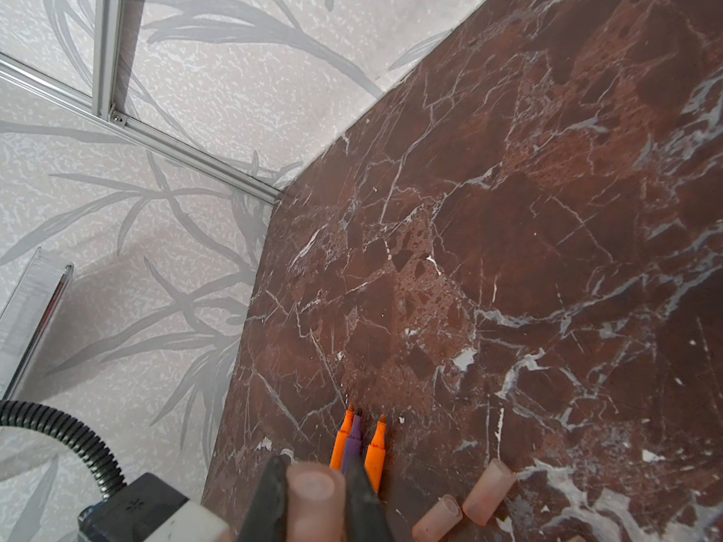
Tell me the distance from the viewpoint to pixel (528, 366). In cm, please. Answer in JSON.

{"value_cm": 26.8}

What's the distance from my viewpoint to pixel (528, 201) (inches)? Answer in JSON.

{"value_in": 12.1}

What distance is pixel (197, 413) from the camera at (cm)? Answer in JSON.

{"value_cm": 72.8}

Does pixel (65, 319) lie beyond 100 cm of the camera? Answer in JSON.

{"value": false}

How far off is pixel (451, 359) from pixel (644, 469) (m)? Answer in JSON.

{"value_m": 0.131}

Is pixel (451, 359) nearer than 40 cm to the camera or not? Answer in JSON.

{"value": true}

